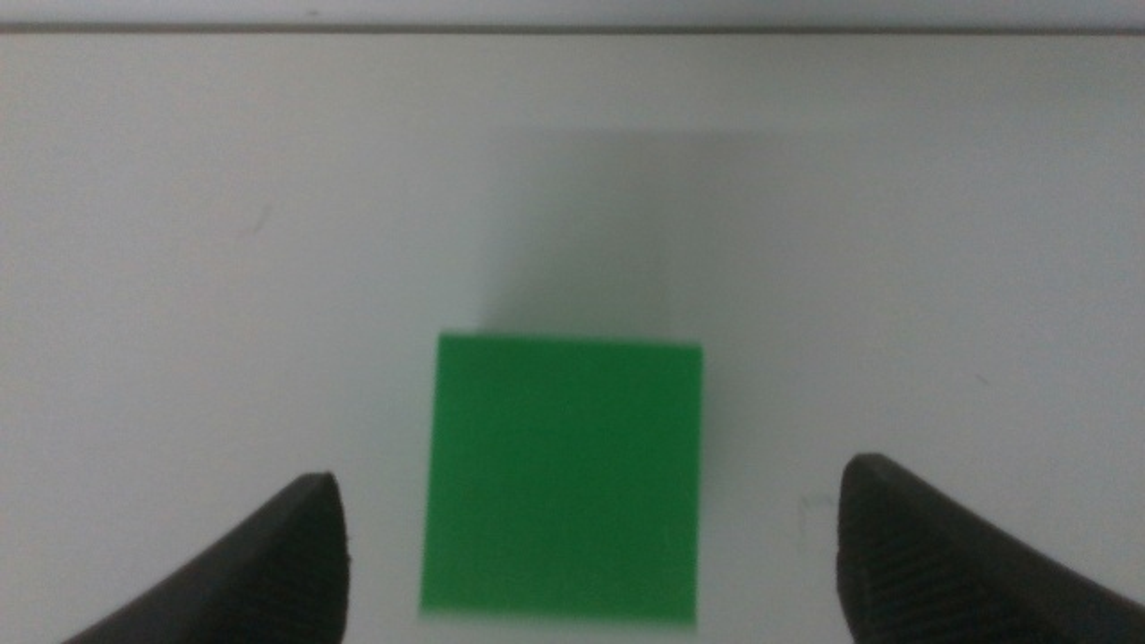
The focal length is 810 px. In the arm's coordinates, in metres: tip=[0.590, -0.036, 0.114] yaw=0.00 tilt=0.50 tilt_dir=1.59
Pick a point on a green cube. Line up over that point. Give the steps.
Green cube: pixel (564, 474)
Where the gripper would land: (604, 499)
Error right in the picture ≈ -0.007 m
Error up in the picture ≈ 0.005 m
Picture right, in the arm's axes = (cos(yaw), sin(yaw)) = (cos(0.00), sin(0.00)) = (1.000, 0.000)
Picture up, in the arm's axes = (-sin(yaw), cos(yaw)) = (0.000, 1.000)
Move = error right × picture right + error up × picture up = -0.007 × (1.000, 0.000) + 0.005 × (0.000, 1.000) = (-0.007, 0.005) m
Goal = tip + move = (0.590, -0.036) + (-0.007, 0.005) = (0.583, -0.031) m
Length of the move = √((-0.007)² + 0.005²) = 0.009 m
Already lined up (within 0.02 m)? 0.009 < 0.02, so yes
